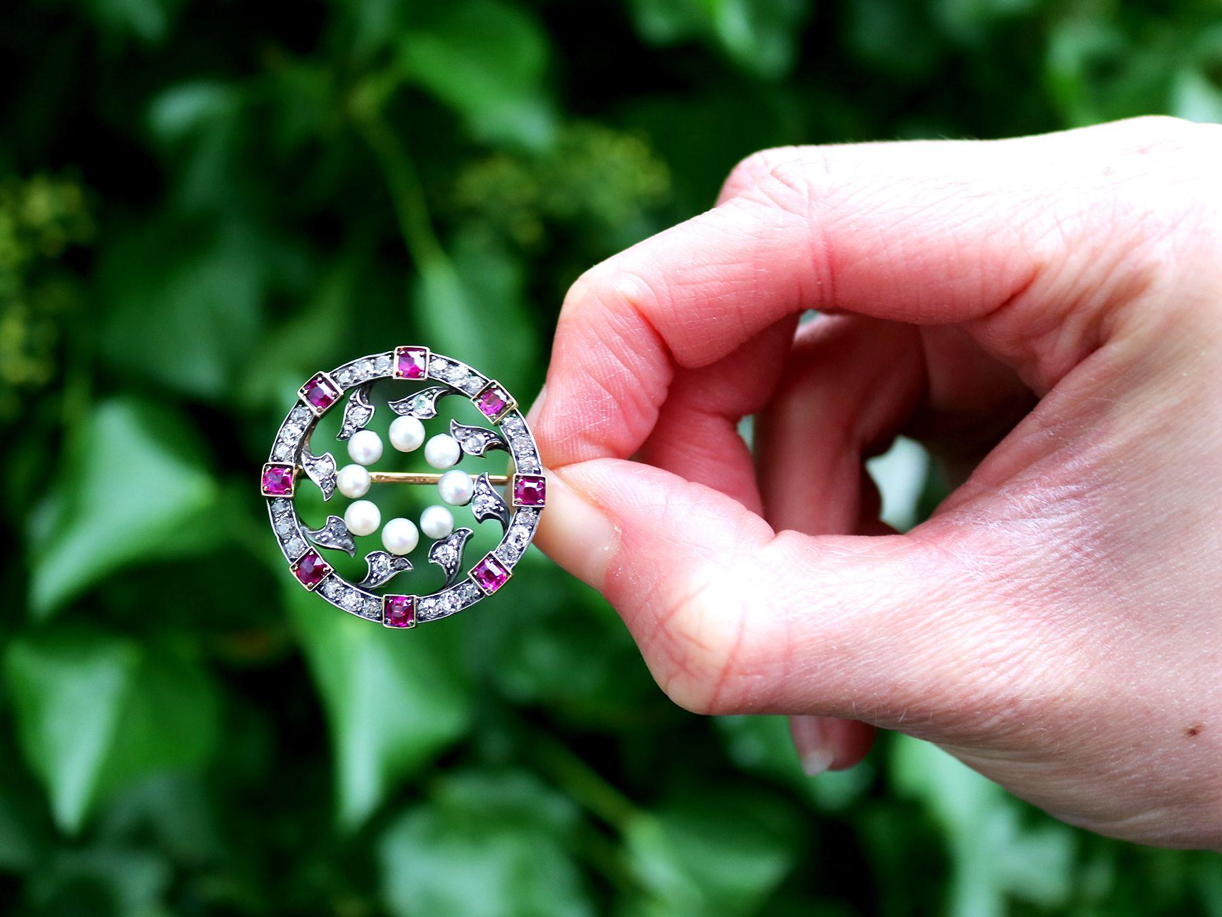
Is the brooch pin at (444, 479) more than 4 centimeters in width? Reply YES or NO.
NO
Teleop here, how wide is the gold pin bar at (424, 477) so I can set the jaws?
around 0.1 centimeters
Does the diamond-set outer ring at (459, 386) measure less than 1.2 centimeters from side to side? Reply YES or NO.
NO
